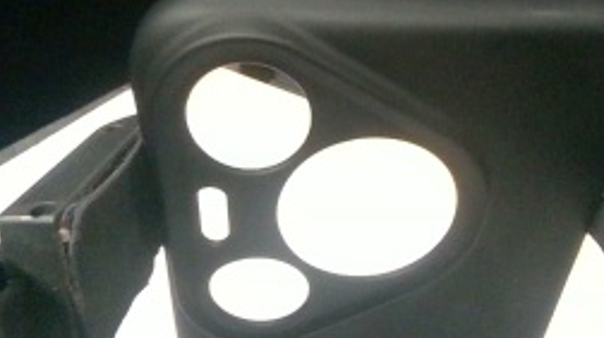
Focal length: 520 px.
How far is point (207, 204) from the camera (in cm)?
8.5
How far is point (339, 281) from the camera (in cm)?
8.9
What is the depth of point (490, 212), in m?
0.08
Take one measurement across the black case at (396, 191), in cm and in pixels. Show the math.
Physical size ≈ 7.1 cm
Edges: (159, 191), (600, 191)
Size in pixels = 600 − 159 = 441 px
